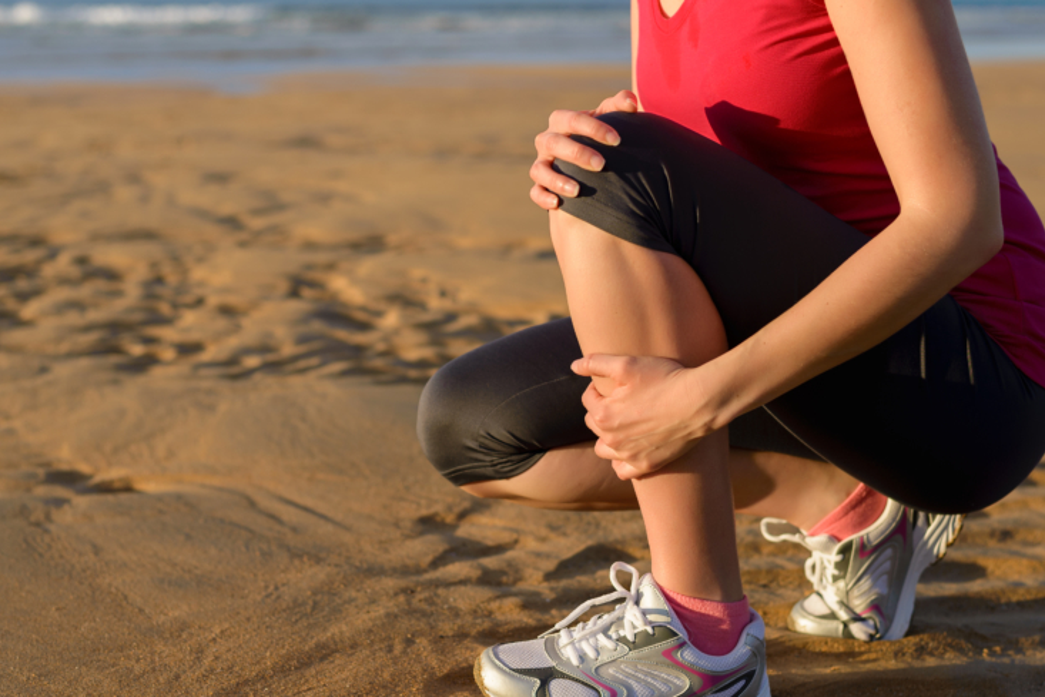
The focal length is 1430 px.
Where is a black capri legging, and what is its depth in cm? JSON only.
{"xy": [754, 274], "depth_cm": 106.0}
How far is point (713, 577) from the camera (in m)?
1.106
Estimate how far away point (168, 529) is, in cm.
146.5
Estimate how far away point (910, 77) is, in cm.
96.3
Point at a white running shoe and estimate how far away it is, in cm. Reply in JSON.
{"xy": [867, 572], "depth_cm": 124.9}
